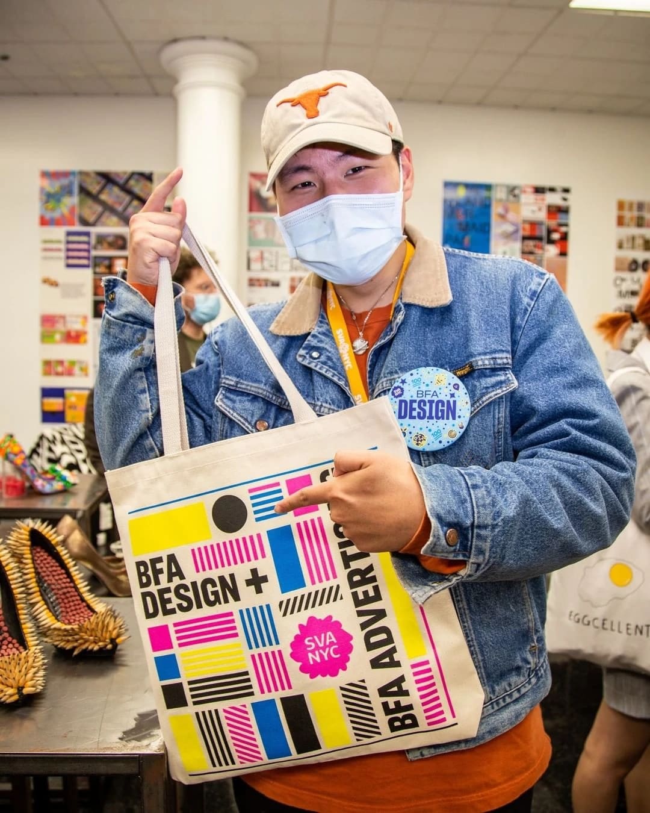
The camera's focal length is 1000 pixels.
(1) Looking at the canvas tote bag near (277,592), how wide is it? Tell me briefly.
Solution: Best guess: 0.38 meters.
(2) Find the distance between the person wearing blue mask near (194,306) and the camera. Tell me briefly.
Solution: 3.41 meters or so.
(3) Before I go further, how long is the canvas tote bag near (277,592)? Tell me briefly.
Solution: I'd guess 0.61 meters.
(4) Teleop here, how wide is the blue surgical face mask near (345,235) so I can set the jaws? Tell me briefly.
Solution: It measures about 0.15 meters.
